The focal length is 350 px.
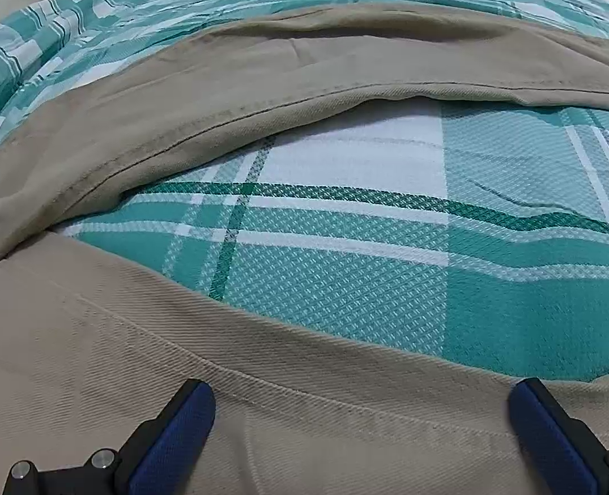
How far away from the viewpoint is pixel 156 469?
0.064m

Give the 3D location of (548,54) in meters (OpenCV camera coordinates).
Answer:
(0.181, -0.161, 0.194)

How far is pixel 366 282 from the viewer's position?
10.5 cm

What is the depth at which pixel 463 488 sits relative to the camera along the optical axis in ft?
0.211

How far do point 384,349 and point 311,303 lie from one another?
27 millimetres

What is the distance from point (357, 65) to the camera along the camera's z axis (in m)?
0.202

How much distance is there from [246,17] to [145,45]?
0.464 feet

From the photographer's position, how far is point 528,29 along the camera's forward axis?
21.6 cm

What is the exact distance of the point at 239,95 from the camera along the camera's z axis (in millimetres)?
184

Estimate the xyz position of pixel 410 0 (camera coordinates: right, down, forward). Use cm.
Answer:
(10.1, -27.7, 30.0)

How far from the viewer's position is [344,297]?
0.103 metres

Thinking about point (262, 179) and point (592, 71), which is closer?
point (262, 179)

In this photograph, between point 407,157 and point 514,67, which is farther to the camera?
point 514,67

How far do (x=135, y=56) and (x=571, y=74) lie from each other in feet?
1.456

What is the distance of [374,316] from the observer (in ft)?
0.320

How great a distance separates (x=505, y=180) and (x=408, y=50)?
14.7cm

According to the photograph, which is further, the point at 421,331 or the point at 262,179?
the point at 262,179

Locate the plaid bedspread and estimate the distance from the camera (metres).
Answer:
[469,245], 0.107 metres
